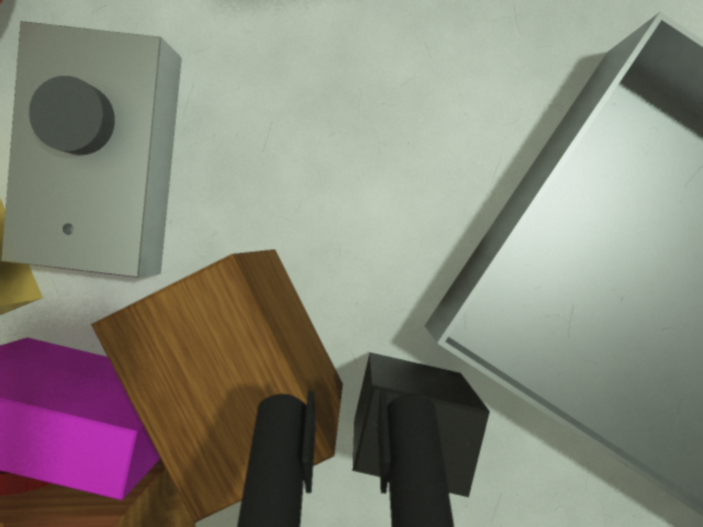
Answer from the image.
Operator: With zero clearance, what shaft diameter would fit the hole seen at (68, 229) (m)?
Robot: 0.005
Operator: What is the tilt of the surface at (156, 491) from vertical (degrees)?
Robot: 0
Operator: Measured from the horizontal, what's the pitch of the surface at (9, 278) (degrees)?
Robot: 90
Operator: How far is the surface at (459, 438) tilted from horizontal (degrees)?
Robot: 0
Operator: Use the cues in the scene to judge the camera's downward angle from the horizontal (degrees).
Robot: 87
